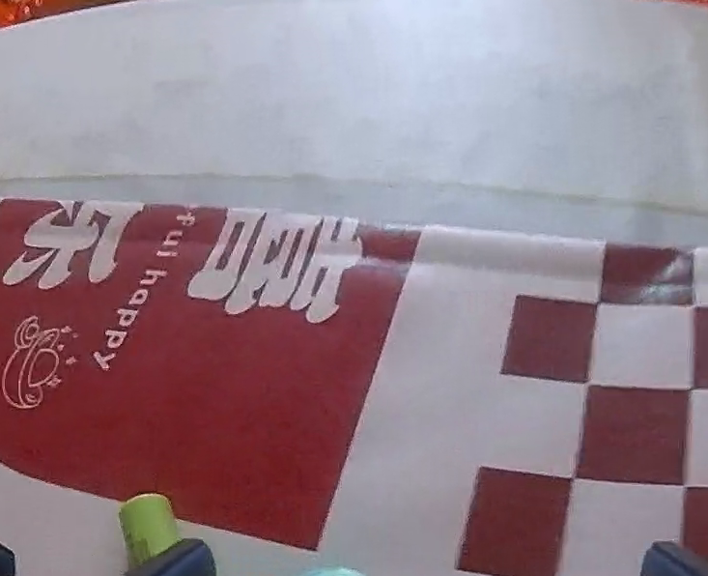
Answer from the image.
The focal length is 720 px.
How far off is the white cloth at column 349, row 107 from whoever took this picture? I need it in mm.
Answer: Approximately 326 millimetres.
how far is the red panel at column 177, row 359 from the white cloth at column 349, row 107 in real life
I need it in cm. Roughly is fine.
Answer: About 15 centimetres.
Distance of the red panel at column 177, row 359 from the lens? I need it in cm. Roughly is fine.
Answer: I'd say 25 centimetres.
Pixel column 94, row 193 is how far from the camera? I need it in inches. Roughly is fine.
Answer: 13 inches or so.
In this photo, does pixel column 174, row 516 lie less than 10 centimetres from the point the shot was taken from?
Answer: Nope.
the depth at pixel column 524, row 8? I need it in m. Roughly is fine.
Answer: Depth: 0.37 metres.
